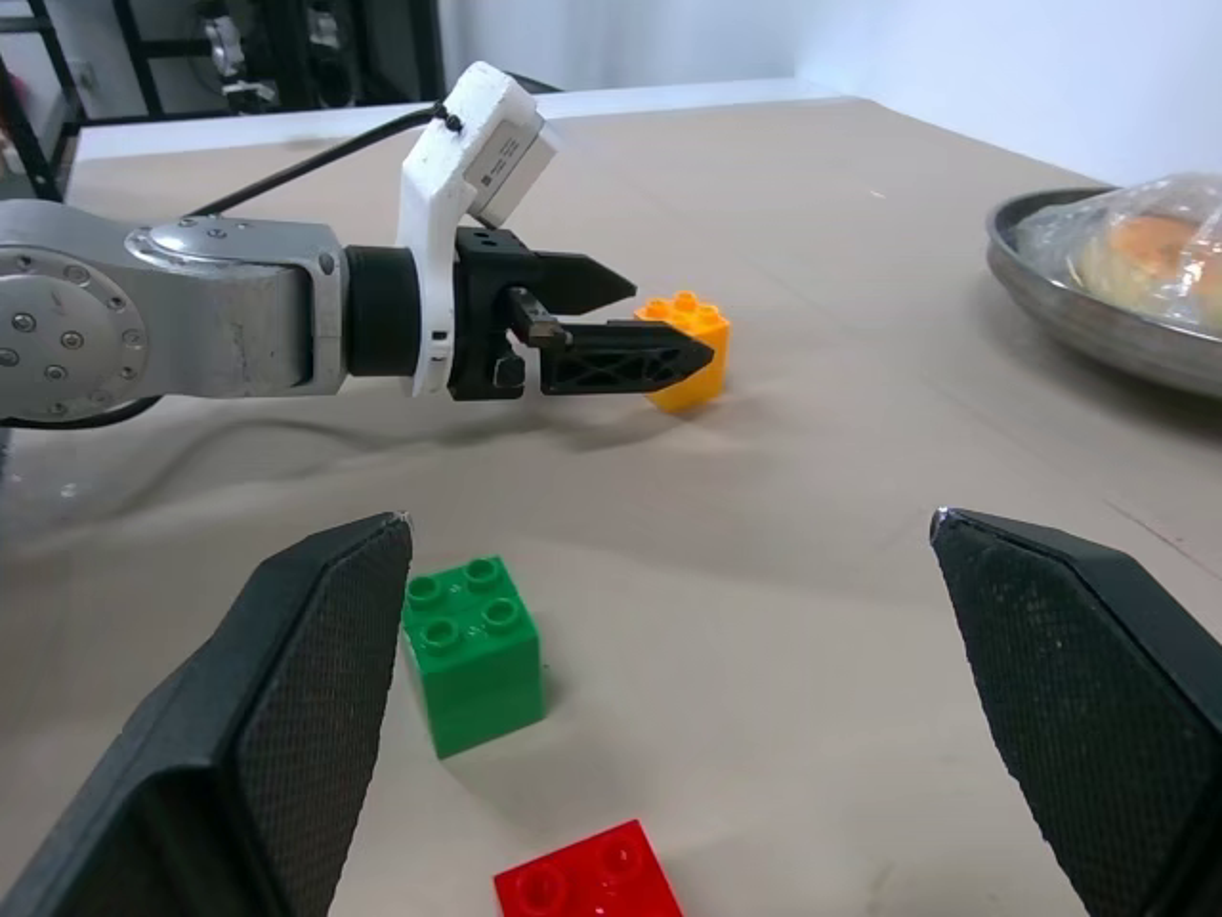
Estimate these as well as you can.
The green cube at (470, 648): how long, in inches? A rough figure will do.
2 inches
Does the green cube at (470, 648) fit in 0.5 inches of space side to side? (yes/no)
no
What distance is the yellow-orange cube at (707, 379) from the camera at, in inches? A rough figure will do.
13 inches
What is the depth value of the red cube at (594, 885), in inches? A rough figure will do.
6 inches
how far away is the green cube at (470, 648) from the camera in this shot
[inches] A rough figure will do.
7 inches
